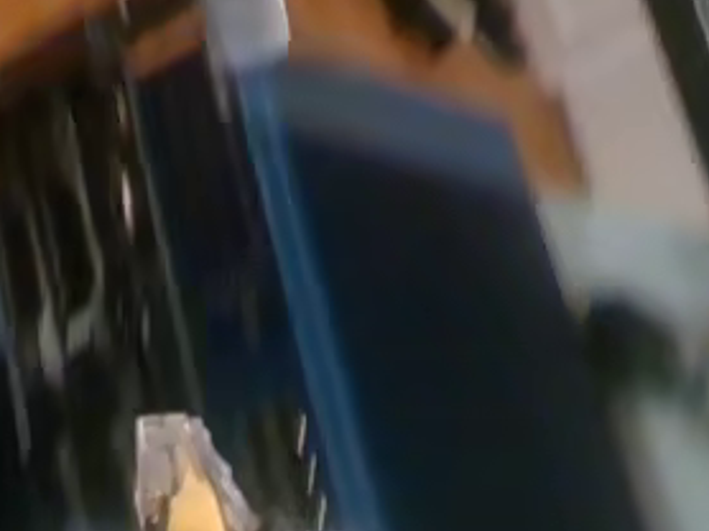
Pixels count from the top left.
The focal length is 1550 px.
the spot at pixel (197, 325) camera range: 0.547 m
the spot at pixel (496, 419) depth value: 0.617 m
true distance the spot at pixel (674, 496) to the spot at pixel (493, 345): 0.216 m
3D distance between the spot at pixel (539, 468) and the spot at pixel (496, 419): 0.031 m
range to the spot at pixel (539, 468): 0.632 m
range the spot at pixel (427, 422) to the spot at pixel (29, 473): 0.149 m
